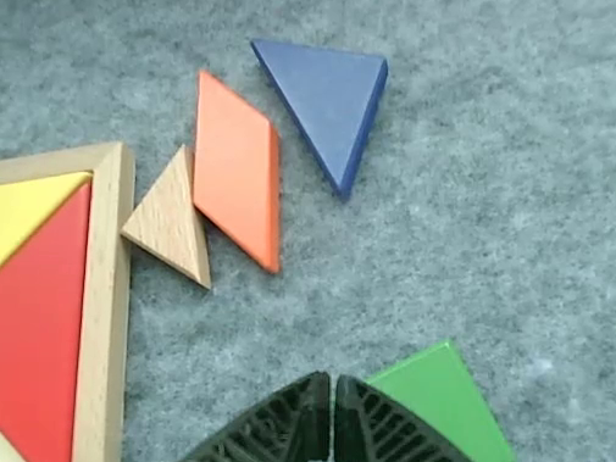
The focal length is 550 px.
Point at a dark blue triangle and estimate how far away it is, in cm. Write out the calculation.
Location: (326, 101)
Opposite edges: (295, 121), (388, 68)
Apparent span = √((388 − 295)² + (121 − 68)²) = 107 px
Physical span ≈ 3.3 cm
Distance = focal length × physical span ÷ apparent span = 550 × 3.3 ÷ 107 = 17.0 cm
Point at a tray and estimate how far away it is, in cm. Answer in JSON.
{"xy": [107, 357], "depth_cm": 15.5}
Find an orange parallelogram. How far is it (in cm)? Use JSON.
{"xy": [234, 168], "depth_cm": 16.8}
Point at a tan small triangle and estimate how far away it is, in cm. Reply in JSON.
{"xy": [170, 223], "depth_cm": 16.6}
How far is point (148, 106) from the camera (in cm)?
19.2
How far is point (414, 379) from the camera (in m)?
0.14
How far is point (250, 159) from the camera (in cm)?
16.8
